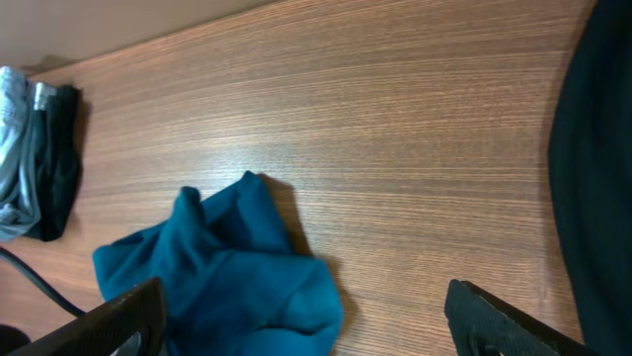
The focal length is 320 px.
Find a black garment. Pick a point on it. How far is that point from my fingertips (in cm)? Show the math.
Where the fingertips would meet: at (312, 294), depth ≈ 9.5 cm
Black garment: at (57, 163), depth ≈ 50.0 cm
Forward = object depth - fingertip depth = 50.0 - 9.5 = 40.5 cm
Right of the fingertips ≈ -40.2 cm
Down from the fingertips ≈ -5.6 cm
Total distance = √(forward² + right² + down²) = √(40.5² + (-40.2)² + (-5.6)²) = 57.3 cm
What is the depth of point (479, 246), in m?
0.263
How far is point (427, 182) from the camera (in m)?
0.288
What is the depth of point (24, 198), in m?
0.483
